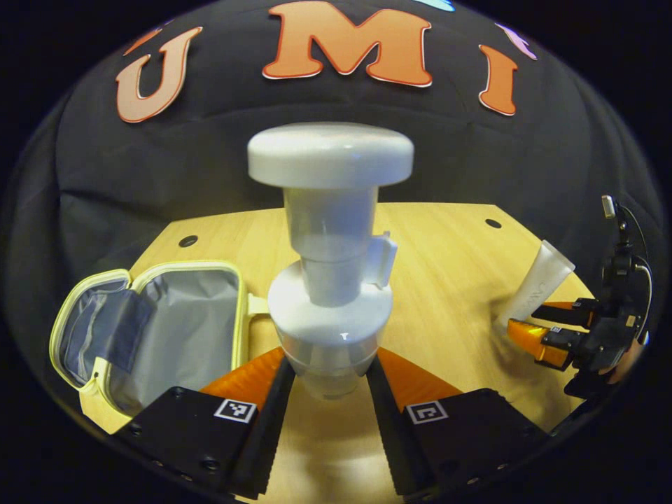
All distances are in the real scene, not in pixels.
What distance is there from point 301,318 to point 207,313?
0.323 metres

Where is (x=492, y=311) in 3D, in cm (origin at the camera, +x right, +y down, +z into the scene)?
(27.8, 11.9, 31.4)

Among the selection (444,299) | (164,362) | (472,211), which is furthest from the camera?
(472,211)

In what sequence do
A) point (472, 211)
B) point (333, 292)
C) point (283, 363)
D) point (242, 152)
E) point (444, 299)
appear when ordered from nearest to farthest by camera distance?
point (333, 292) < point (283, 363) < point (444, 299) < point (242, 152) < point (472, 211)

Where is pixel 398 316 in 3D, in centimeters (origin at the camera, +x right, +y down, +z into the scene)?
(9.9, 11.4, 33.0)

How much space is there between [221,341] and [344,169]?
332 mm

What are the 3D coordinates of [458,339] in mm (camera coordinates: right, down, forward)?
(192, 153, 288)

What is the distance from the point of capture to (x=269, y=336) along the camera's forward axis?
0.294 m

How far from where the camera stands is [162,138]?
355 millimetres

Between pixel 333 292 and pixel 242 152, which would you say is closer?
pixel 333 292

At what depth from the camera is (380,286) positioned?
88mm

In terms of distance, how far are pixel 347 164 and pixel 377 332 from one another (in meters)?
0.069

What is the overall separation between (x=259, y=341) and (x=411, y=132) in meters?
0.621

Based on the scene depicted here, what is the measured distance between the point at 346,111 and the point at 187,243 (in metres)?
0.537

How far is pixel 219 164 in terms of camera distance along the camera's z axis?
46.5 cm

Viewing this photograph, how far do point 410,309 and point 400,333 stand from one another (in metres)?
0.054

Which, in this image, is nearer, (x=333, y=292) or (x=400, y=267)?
(x=333, y=292)

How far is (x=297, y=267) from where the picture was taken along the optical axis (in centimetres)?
9.7

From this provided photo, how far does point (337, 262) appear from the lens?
68 millimetres

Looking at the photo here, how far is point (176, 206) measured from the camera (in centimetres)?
53.0

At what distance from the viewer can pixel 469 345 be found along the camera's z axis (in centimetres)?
27.5

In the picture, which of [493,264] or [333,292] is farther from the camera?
[493,264]

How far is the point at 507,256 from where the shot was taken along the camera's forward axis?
17.03 inches
